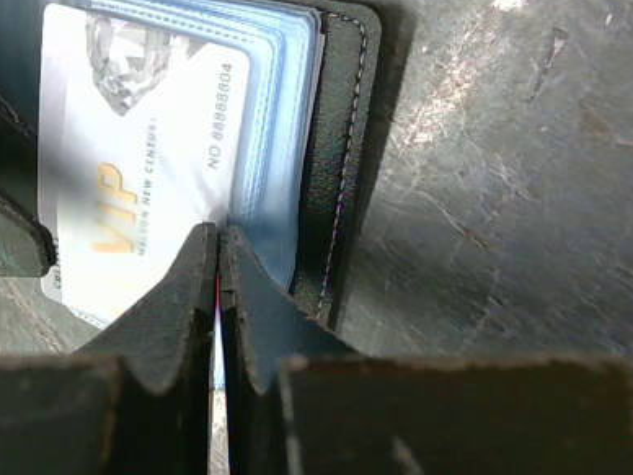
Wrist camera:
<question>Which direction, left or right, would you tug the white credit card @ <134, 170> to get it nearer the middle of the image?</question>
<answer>Right</answer>
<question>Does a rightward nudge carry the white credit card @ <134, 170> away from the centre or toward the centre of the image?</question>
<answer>Toward the centre</answer>
